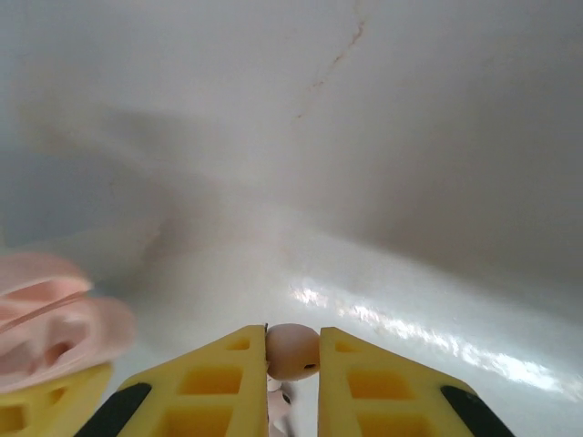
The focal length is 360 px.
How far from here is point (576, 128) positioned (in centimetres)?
8.6

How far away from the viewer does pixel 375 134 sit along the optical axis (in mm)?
111

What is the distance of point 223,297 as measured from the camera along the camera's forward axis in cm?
16.1

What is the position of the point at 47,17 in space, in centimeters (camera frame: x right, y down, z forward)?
(-12.6, -10.4, 18.4)

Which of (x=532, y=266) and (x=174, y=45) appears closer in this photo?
(x=532, y=266)

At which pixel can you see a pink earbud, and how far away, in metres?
(292, 350), 0.084 metres

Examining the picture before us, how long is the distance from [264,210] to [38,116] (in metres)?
0.166

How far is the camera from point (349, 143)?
0.116 m

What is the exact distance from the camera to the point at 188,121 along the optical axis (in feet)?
0.490

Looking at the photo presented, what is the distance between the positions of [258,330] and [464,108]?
0.263 ft

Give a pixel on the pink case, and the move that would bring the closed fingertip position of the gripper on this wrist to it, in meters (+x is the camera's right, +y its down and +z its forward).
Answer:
(46,320), offset (-0.082, 0.000, 0.023)

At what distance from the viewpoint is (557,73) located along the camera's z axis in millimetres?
85

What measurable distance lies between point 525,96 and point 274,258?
9.6 centimetres

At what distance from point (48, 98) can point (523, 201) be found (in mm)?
233

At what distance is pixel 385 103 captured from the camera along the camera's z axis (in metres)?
0.107

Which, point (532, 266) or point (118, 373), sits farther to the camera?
point (118, 373)

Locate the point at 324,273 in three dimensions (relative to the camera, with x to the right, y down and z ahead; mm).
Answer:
(13, 20, 131)

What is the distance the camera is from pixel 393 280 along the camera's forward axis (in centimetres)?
11.8

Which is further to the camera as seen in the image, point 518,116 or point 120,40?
point 120,40
